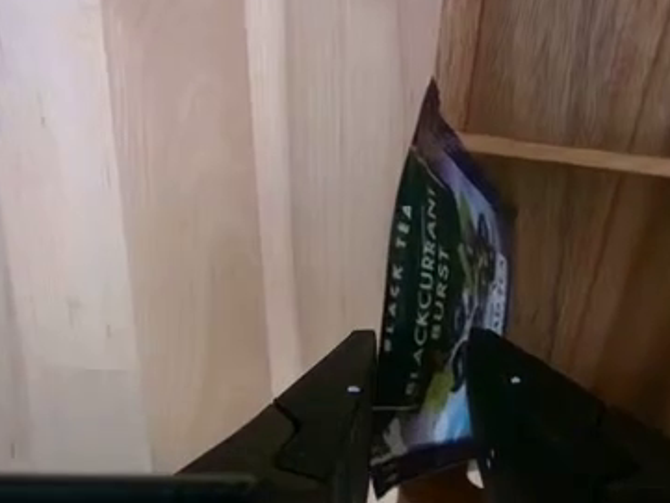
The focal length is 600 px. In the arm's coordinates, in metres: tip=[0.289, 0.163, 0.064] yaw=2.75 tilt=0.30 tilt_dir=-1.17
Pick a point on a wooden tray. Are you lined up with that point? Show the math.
Wooden tray: pixel (652, 30)
Spot straight below the gripper: (426, 354)
Gap right in the image ≈ 0.049 m
Gap up in the image ≈ 0.068 m
Image right, in the arm's axes = (cos(yaw), sin(yaw)) = (cos(2.75), sin(2.75)) = (-0.924, 0.382)
Image up, in the arm's axes = (-sin(yaw), cos(yaw)) = (-0.382, -0.924)
Move = gap right × image right + gap up × image up = 0.049 × (-0.924, 0.382) + 0.068 × (-0.382, -0.924) = (-0.071, -0.044) m
Target = tip + move = (0.289, 0.163) + (-0.071, -0.044) = (0.218, 0.119) m
Distance to move = √((-0.071)² + (-0.044)²) = 0.084 m
Lined up (within 0.02 m)? 0.084 ≥ 0.02, so no
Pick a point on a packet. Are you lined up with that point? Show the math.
Packet: pixel (450, 227)
Spot straight below the gripper: (426, 354)
Gap right in the image ≈ 0.003 m
Gap up in the image ≈ 0.023 m
Image right, in the arm's axes = (cos(yaw), sin(yaw)) = (cos(2.75), sin(2.75)) = (-0.924, 0.382)
Image up, in the arm's axes = (-sin(yaw), cos(yaw)) = (-0.382, -0.924)
Move = gap right × image right + gap up × image up = 0.003 × (-0.924, 0.382) + 0.023 × (-0.382, -0.924) = (-0.012, -0.020) m
Target = tip + move = (0.289, 0.163) + (-0.012, -0.020) = (0.277, 0.143) m
Distance to move = √((-0.012)² + (-0.020)²) = 0.023 m
Lined up (within 0.02 m)? 0.023 ≥ 0.02, so no
